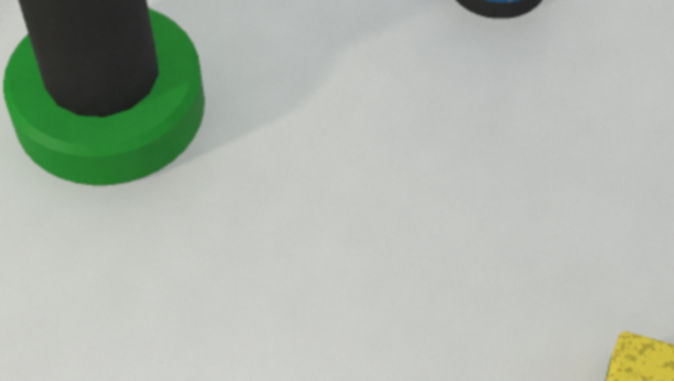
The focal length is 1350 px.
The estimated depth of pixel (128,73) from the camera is twenty-six inches.
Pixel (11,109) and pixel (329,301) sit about seven inches from each other.
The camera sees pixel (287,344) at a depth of twenty-six inches.
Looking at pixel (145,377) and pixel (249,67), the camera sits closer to pixel (145,377).
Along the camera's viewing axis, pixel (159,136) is twenty-seven inches out.
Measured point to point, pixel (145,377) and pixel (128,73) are six inches apart.
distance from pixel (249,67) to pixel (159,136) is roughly three inches
